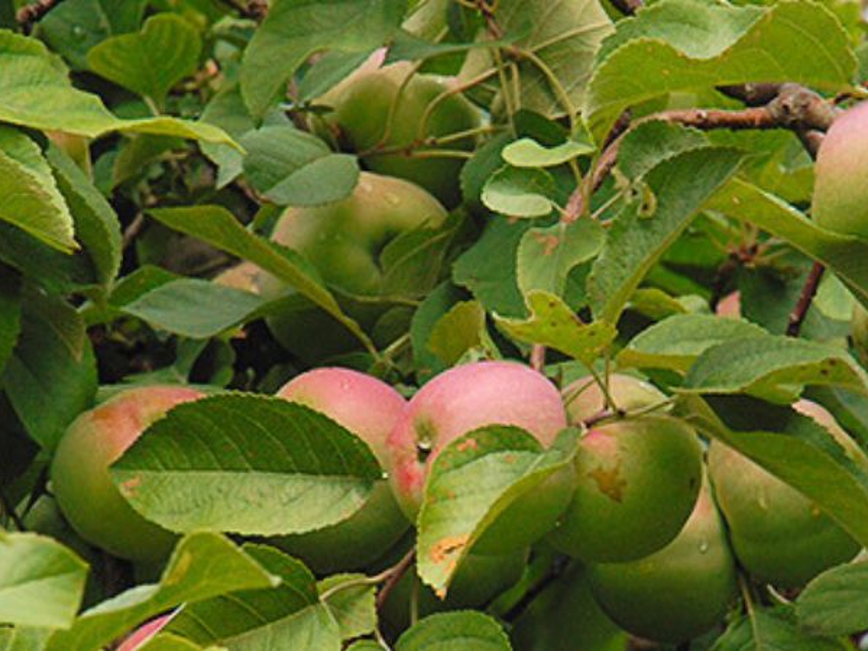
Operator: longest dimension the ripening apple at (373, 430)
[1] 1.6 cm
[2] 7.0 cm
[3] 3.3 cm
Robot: 2
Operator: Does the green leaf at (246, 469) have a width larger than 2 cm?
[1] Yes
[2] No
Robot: 1
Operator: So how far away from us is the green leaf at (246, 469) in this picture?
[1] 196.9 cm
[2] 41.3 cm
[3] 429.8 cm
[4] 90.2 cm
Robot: 4
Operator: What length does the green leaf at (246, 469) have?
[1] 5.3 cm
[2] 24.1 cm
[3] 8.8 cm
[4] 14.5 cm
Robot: 3
